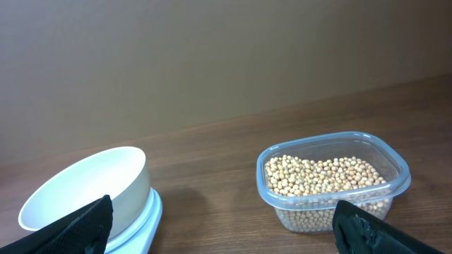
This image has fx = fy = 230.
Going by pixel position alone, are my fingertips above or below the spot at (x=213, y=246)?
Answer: above
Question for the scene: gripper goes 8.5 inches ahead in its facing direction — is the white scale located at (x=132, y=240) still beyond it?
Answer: no
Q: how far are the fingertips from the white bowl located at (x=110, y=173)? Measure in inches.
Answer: 14.1
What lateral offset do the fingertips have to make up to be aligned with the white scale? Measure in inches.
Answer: 4.8 left
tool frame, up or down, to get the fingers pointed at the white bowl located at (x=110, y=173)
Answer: down
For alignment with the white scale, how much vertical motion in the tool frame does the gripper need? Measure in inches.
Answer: 7.6 down
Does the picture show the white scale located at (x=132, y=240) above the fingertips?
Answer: no
